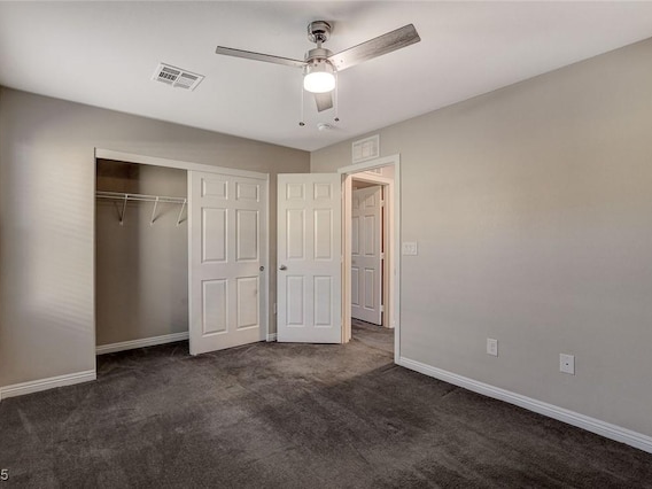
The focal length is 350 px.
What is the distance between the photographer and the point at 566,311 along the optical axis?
2.50m

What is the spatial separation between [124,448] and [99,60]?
248 centimetres

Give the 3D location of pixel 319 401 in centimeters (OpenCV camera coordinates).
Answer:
(-5, 120, 271)

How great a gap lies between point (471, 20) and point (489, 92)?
1.03 metres

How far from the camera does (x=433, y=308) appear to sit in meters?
3.31

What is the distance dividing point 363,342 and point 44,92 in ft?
13.0

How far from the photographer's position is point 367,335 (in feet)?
15.2

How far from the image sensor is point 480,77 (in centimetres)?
265

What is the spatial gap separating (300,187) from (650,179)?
310 cm

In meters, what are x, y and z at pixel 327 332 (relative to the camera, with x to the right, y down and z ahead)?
(0.01, 1.05, 4.24)

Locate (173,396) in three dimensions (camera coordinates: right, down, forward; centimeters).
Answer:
(-120, 120, 275)

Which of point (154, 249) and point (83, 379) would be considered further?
point (154, 249)

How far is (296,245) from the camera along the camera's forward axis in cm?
430

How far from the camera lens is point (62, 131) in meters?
2.91

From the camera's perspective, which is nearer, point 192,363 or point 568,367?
point 568,367

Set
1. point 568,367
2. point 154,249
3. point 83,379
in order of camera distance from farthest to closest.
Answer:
point 154,249 → point 83,379 → point 568,367

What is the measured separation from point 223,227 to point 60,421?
87.8 inches

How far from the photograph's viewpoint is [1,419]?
7.66 feet

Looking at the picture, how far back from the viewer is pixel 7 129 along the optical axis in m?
2.67

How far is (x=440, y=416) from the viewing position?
8.31ft

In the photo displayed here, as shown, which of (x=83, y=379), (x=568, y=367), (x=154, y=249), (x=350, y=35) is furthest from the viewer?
(x=154, y=249)

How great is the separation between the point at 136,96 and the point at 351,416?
3038mm
